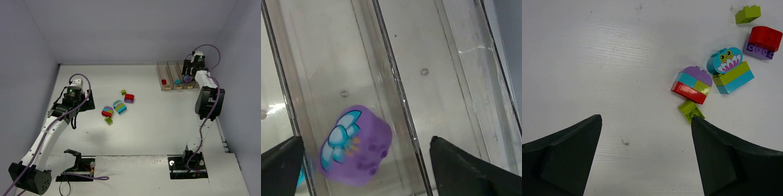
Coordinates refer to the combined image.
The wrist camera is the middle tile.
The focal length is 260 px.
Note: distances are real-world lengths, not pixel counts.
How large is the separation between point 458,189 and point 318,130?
0.16 m

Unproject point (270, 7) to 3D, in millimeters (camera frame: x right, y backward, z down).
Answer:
(-110, -222, -82)

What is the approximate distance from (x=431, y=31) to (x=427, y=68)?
3.6 cm

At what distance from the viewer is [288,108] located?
0.17 m

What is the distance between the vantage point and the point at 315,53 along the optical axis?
235 mm

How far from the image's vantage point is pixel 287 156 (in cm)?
11.9

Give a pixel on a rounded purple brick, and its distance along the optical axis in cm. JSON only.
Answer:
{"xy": [355, 147], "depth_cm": 19.3}

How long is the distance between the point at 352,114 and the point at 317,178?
0.215 ft

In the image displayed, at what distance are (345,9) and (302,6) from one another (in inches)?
1.59

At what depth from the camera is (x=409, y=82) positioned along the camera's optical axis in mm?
246

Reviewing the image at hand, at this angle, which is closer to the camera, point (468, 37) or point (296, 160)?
point (296, 160)

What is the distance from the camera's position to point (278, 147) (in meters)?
0.12

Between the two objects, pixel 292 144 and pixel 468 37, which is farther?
pixel 468 37

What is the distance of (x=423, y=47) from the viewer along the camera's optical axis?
0.25m

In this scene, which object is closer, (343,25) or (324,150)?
(324,150)

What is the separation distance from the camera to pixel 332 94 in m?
0.23

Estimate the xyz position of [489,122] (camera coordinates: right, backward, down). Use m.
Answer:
(0.094, -0.255, 0.024)

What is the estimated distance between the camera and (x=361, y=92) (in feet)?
0.78
